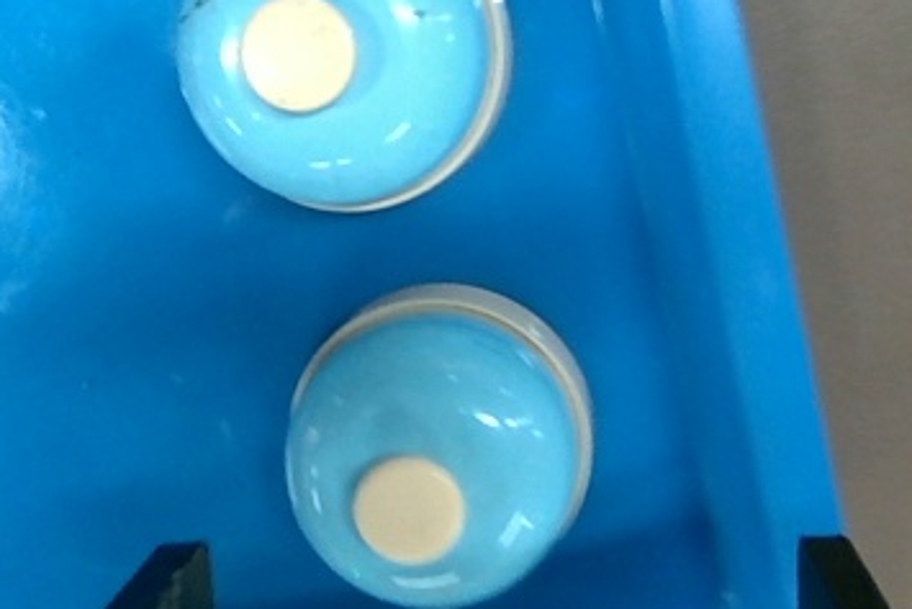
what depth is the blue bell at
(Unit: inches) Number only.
7.2
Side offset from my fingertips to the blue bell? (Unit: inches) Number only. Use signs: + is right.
-0.6
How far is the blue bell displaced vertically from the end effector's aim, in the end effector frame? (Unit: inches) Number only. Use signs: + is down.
-0.4
